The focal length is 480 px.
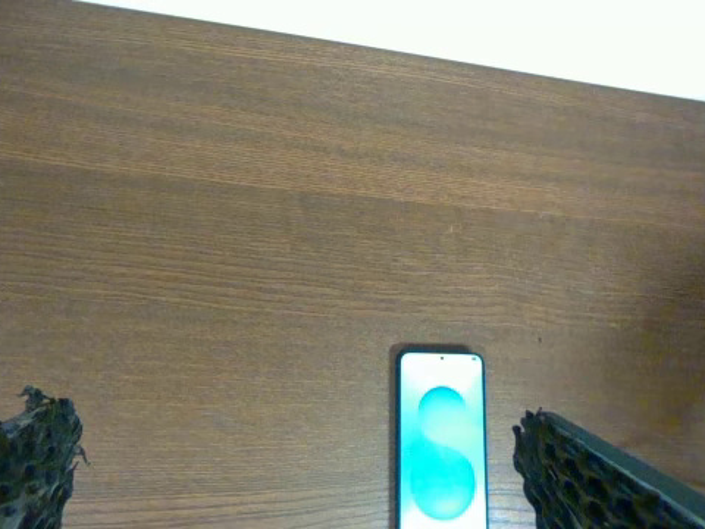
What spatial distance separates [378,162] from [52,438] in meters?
0.383

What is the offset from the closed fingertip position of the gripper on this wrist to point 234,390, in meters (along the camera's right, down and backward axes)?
(-0.083, 0.064, -0.271)

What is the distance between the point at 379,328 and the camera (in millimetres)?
409

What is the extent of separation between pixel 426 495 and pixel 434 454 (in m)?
0.032

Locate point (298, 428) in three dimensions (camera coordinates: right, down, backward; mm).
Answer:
(-43, 129, -374)

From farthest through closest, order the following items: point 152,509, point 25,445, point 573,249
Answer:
point 573,249, point 152,509, point 25,445

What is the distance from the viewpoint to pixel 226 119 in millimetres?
405

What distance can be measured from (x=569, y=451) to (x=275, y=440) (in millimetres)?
315

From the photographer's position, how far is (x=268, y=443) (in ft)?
1.199

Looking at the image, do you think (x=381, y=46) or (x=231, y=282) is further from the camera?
(x=381, y=46)

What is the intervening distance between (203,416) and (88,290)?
5.17 inches

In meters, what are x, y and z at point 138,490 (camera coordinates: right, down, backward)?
(-0.157, 0.165, -0.334)

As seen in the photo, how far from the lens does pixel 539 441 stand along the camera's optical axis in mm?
96

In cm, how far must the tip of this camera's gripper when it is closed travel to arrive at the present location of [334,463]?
30.8

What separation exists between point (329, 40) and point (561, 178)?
0.862 feet

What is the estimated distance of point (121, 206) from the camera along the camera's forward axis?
367 mm

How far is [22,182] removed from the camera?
349 mm

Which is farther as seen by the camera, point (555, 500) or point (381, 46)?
point (381, 46)

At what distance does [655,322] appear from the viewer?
487 millimetres

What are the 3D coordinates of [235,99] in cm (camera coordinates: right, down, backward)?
(-10.3, -14.5, -41.0)

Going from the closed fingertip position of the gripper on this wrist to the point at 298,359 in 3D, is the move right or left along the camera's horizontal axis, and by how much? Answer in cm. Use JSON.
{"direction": "left", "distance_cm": 3.4}

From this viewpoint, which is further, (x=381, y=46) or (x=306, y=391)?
(x=381, y=46)

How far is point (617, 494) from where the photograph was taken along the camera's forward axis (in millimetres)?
74

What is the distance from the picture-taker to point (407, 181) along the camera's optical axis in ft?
1.449

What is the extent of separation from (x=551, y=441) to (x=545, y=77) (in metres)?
0.499

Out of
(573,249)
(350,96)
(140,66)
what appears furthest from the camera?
(573,249)

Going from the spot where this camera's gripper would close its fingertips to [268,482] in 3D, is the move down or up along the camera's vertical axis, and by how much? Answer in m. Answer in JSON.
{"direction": "down", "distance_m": 0.134}
